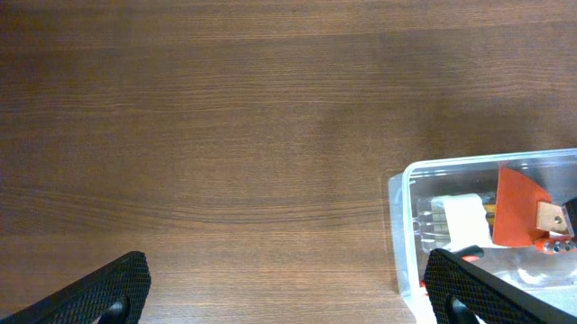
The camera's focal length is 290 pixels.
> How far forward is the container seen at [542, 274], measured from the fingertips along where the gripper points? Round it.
20 centimetres
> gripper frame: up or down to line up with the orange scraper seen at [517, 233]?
Down
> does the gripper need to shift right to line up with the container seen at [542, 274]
Yep
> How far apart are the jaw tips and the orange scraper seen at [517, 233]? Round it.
38 centimetres
